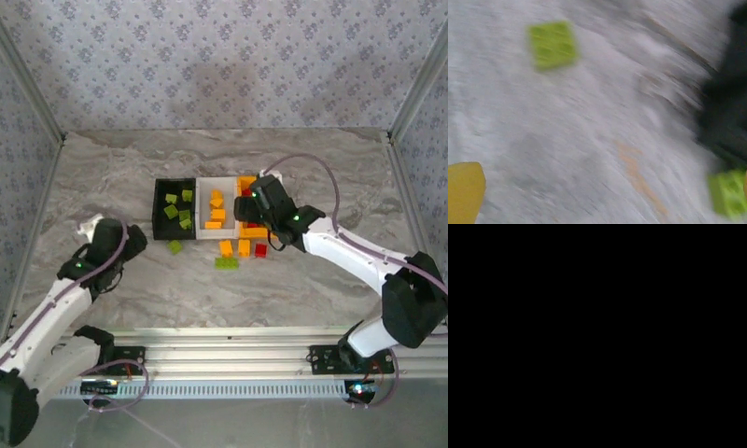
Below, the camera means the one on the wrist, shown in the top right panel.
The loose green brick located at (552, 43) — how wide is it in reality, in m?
0.034
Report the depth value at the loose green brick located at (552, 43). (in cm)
19.2
